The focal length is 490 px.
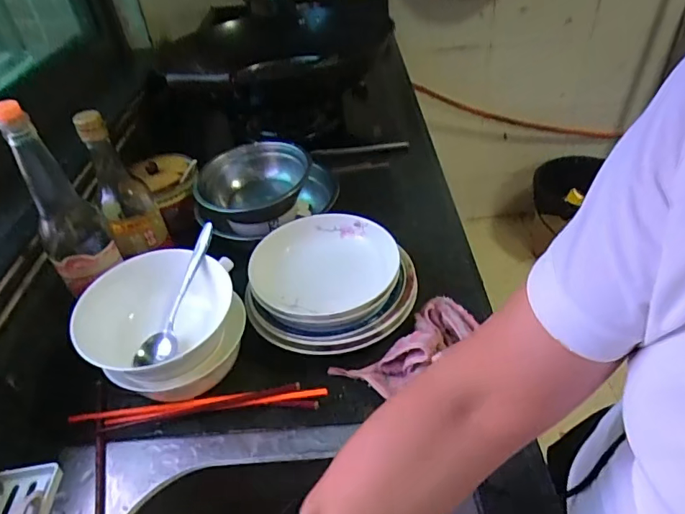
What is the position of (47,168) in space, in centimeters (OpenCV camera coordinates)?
(-29.8, -8.9, 49.2)

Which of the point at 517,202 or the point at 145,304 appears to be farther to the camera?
the point at 517,202

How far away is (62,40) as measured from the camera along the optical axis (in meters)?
1.045

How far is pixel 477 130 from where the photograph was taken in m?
2.016

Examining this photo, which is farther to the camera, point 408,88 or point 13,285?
point 408,88

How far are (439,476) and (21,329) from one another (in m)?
0.454

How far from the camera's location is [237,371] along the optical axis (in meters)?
0.556

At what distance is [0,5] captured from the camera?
1064 mm

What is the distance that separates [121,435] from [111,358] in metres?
0.088

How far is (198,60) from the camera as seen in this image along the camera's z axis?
1.077 metres

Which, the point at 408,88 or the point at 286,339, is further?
the point at 408,88

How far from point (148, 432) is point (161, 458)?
37mm

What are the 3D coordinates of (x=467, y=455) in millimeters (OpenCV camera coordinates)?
(80, 127, 313)

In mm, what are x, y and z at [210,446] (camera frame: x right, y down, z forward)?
(-136, 195, 500)

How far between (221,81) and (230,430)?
1.735ft

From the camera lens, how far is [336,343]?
530 millimetres

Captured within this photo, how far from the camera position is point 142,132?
1.121 m

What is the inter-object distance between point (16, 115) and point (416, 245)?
1.653 feet

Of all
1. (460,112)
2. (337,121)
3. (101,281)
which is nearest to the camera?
(101,281)

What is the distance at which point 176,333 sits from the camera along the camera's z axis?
530 millimetres

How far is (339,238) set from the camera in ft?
2.122

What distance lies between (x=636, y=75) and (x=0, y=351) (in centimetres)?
226.6

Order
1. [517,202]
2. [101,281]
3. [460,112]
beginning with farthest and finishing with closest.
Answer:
[517,202] → [460,112] → [101,281]
